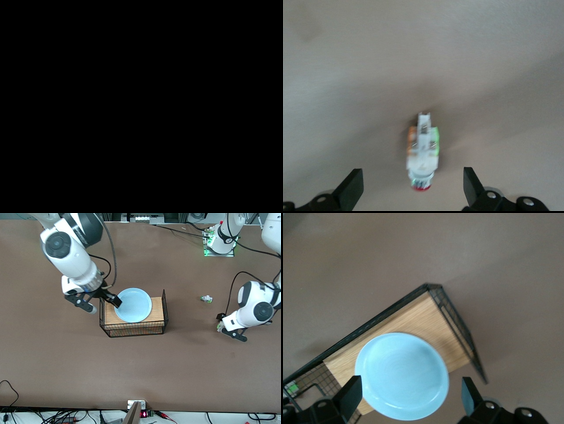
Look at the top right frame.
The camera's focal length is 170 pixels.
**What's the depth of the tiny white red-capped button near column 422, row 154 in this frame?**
6.7 inches

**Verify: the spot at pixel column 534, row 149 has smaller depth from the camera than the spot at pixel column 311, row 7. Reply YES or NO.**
NO

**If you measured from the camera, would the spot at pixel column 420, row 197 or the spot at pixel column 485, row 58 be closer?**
the spot at pixel column 485, row 58

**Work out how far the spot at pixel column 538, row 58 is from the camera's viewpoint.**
6.9 inches

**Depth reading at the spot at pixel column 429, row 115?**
7.4 inches

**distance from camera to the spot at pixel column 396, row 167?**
8.2 inches

